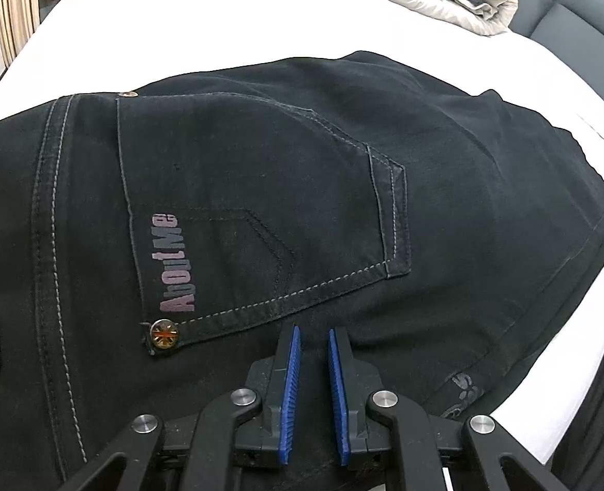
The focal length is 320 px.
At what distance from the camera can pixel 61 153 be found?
11.9 cm

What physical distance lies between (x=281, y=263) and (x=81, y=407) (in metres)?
0.11

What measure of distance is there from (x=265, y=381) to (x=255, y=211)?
9.2 cm

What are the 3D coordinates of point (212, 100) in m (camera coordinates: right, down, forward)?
(-0.053, -0.086, 0.169)

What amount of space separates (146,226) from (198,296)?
1.57 inches

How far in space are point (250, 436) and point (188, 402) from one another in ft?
0.21

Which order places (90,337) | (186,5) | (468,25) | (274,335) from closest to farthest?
(90,337) < (274,335) < (186,5) < (468,25)

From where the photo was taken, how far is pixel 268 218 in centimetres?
16.0

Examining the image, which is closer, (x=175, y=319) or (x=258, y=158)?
(x=175, y=319)

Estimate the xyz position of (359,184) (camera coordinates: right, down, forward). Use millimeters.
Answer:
(33, -35, 182)

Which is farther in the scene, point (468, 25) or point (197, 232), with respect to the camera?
point (468, 25)

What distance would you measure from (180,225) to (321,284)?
7.3 cm

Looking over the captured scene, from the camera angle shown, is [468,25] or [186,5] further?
[468,25]

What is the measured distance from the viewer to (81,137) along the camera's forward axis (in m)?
0.13

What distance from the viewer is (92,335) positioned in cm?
10.6

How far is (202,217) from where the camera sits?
14.9cm

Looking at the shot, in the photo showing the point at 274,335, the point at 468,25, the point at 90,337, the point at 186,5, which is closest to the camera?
the point at 90,337

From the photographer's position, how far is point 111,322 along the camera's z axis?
11.3cm

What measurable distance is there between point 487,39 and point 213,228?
1.41m

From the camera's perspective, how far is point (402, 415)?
6.9 centimetres

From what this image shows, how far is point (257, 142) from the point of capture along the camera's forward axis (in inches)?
6.69

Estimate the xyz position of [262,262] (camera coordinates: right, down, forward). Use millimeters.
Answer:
(-19, 8, 152)

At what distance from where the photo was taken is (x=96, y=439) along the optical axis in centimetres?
8.9
